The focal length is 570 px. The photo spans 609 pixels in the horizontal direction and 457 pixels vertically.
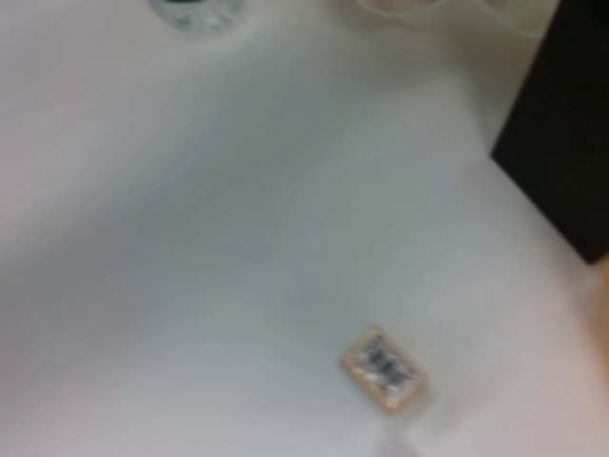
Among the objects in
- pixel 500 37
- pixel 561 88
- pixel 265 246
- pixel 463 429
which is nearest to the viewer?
pixel 561 88

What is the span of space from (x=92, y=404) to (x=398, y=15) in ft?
0.814

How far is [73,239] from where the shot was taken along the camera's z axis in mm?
284

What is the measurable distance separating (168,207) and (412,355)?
0.449 feet

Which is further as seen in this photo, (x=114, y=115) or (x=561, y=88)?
(x=114, y=115)

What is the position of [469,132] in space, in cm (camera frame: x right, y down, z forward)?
(7.9, -4.8, 28.9)

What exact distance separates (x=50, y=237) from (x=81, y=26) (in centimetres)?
12.9

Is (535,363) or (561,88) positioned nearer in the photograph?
(561,88)

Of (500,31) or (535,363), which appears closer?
(535,363)

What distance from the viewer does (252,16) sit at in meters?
0.326

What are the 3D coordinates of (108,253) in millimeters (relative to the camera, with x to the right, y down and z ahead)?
(-98, 12, 280)

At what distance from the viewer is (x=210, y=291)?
269mm

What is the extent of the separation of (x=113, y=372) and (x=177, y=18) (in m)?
0.194

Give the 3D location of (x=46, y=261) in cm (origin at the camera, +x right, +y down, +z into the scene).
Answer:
(-12.8, 1.5, 28.0)

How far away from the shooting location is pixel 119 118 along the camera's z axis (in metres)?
0.307

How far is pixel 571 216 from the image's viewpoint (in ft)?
0.831

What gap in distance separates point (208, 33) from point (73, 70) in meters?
0.077

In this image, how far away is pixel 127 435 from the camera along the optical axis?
0.815 feet

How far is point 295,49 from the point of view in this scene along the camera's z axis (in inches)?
12.43

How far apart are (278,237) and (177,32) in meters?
0.137

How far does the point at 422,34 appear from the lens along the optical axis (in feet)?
1.026

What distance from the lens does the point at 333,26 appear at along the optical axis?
0.319 m

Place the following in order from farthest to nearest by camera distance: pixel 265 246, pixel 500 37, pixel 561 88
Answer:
pixel 500 37, pixel 265 246, pixel 561 88
